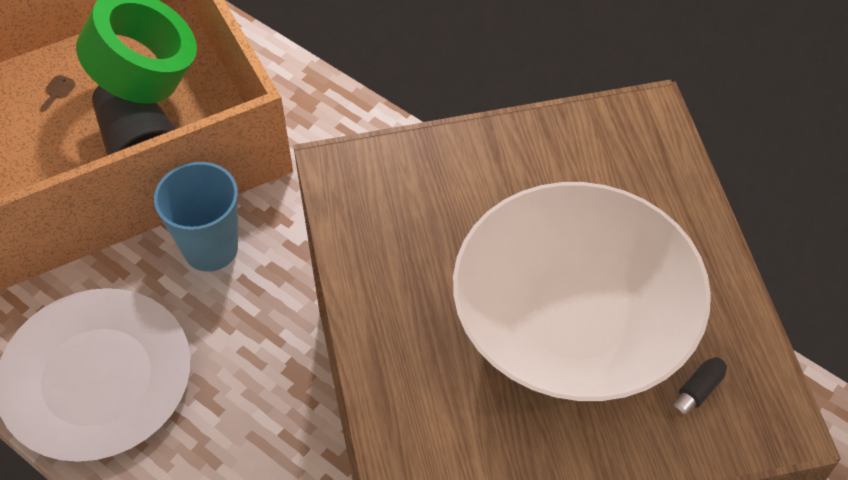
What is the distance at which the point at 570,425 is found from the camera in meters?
0.82

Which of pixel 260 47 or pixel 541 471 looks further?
pixel 260 47

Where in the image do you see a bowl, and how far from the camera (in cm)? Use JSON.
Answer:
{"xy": [581, 291], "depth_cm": 87.1}

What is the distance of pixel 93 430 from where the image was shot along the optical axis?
1.10 metres

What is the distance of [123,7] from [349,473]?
528 millimetres

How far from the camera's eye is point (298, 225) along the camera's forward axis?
4.031 ft

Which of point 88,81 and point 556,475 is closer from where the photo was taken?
point 556,475

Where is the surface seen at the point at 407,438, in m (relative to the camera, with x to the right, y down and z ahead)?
(-0.011, 0.134, 0.813)

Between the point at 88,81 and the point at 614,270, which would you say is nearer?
the point at 614,270

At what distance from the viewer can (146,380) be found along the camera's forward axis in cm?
112.8

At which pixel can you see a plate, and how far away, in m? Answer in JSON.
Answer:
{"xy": [93, 374], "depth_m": 1.131}

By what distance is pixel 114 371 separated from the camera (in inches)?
44.61

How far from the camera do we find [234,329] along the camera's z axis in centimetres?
116.2

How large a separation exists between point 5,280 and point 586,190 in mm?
612

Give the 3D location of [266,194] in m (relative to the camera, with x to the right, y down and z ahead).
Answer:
(-0.163, -0.047, 1.251)

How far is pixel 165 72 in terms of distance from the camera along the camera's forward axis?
1.20 meters

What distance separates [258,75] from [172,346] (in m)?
0.28

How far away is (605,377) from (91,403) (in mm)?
522

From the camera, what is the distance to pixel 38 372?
1.13 meters
